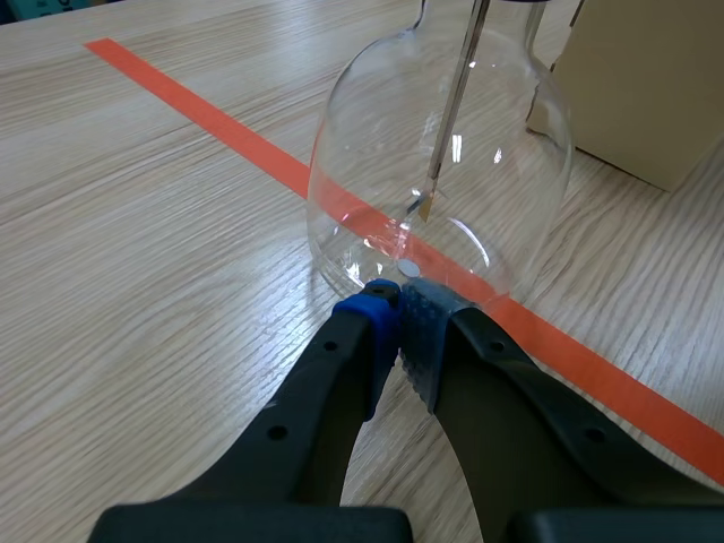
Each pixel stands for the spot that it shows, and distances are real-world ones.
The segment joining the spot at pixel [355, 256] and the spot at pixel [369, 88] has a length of 5.6 centimeters.
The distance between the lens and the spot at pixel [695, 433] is 16.2 centimeters.
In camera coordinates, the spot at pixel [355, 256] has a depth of 16.2 centimeters.
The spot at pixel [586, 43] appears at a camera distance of 24.6 centimeters.
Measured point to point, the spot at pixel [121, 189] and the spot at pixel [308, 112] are 12.2 centimeters apart.
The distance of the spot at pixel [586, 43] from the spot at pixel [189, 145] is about 22.9 centimeters.
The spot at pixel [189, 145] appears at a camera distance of 24.8 centimeters.
